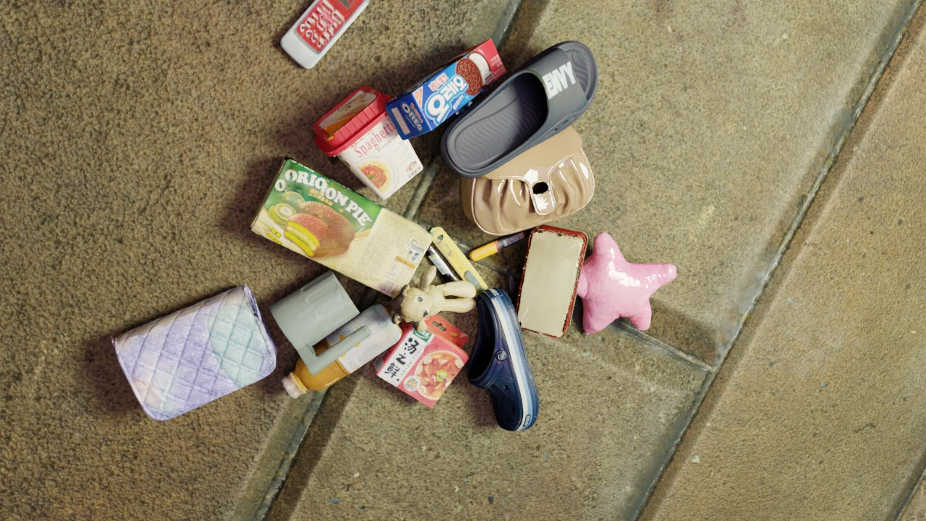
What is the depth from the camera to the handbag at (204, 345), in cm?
93.9
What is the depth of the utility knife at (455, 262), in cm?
105.4
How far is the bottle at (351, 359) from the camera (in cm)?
100.0
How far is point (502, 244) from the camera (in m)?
1.06
